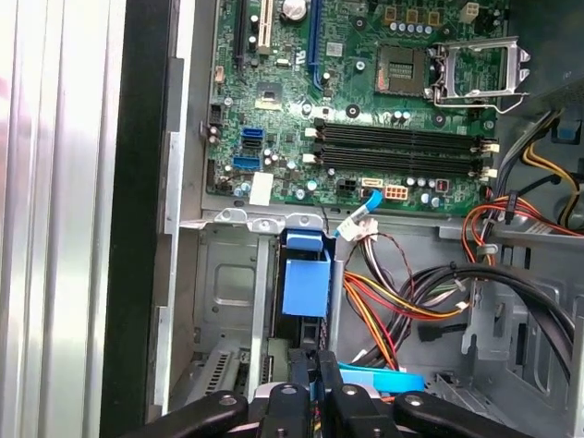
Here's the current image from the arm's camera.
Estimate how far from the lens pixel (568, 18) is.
10.0 inches
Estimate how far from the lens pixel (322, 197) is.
12.3 inches
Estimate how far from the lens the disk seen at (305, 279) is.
6.7 inches
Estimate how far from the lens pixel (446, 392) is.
11.7 inches
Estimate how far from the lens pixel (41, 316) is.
12.7 inches
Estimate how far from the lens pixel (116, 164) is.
6.0 inches
